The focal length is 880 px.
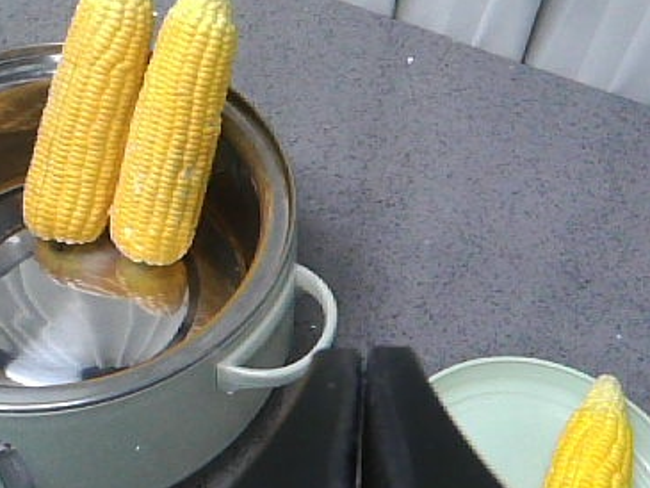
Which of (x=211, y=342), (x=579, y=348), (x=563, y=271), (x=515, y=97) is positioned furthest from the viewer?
(x=515, y=97)

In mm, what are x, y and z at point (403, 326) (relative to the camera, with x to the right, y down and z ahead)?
(52, 55, 587)

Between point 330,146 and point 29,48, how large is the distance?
248mm

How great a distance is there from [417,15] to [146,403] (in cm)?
49.8

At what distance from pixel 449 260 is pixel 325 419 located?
539 millimetres

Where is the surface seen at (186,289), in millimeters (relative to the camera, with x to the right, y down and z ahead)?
(-82, 27, 531)

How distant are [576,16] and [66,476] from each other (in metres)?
0.55

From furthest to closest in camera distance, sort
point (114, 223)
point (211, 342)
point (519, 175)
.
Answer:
point (519, 175) → point (114, 223) → point (211, 342)

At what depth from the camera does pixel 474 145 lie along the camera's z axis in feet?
2.31

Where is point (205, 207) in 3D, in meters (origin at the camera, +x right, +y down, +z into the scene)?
(-0.073, -0.022, 0.543)

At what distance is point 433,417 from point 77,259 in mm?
451

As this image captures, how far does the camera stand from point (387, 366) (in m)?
0.11

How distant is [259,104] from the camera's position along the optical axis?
70.3 centimetres

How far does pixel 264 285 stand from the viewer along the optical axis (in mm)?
431

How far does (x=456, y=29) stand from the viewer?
2.560ft

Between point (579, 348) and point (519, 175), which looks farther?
point (519, 175)

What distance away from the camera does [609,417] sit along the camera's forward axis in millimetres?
503

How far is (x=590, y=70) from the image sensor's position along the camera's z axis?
2.495 ft

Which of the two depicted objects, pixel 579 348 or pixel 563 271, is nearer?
pixel 579 348

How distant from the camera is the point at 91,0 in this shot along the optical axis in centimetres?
46.6

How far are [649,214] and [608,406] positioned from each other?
0.22 meters

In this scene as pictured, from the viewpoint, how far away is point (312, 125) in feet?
2.29

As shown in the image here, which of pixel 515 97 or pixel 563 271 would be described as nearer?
pixel 563 271
